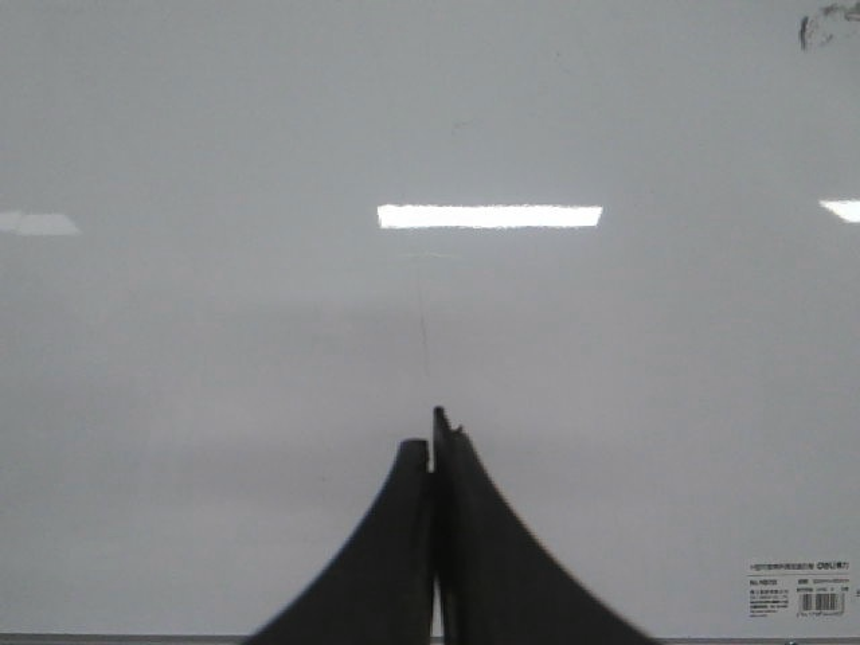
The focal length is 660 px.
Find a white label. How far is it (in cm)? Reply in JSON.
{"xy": [784, 587], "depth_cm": 30.3}
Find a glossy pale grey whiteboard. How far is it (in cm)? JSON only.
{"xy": [222, 356], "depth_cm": 31.4}
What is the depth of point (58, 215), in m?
0.313
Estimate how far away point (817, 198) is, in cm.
30.3
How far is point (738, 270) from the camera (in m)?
0.303
